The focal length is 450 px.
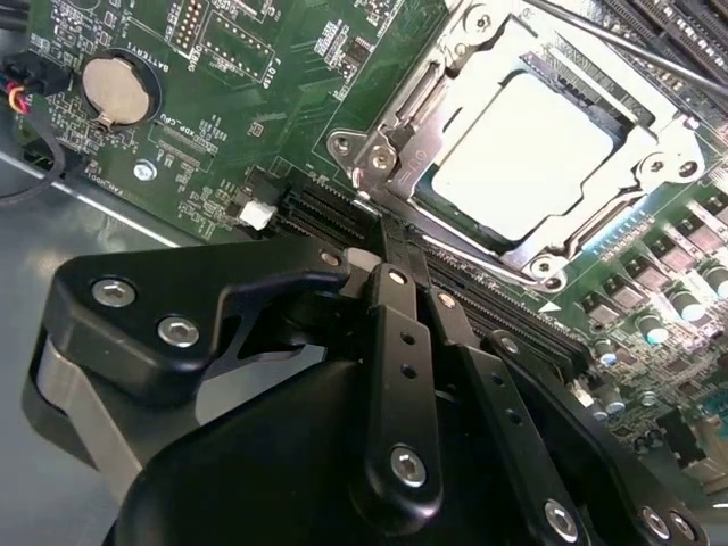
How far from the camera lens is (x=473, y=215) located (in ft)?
0.485

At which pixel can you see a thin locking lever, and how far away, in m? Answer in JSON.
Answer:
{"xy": [633, 48], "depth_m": 0.121}

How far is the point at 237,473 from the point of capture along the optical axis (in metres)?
0.058

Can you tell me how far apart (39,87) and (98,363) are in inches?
4.17

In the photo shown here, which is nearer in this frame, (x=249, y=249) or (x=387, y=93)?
(x=249, y=249)

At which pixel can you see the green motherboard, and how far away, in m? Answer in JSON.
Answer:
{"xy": [238, 104], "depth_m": 0.140}

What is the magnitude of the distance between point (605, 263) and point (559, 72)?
0.240 ft

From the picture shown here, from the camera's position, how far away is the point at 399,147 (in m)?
0.139

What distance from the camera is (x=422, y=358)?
8.8 cm

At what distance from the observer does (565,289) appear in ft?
0.562

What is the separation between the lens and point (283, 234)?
162 millimetres

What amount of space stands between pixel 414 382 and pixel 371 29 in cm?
9.8

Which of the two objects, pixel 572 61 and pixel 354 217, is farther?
pixel 354 217

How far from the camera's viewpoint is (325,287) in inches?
4.17

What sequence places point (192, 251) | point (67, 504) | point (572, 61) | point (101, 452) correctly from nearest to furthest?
point (101, 452)
point (192, 251)
point (572, 61)
point (67, 504)

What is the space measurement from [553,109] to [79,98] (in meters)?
0.145

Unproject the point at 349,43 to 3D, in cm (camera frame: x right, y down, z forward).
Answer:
(-0.3, -6.5, 12.8)

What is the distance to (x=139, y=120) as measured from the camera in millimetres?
139

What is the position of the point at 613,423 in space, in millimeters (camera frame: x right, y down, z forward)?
(121, 73, 215)
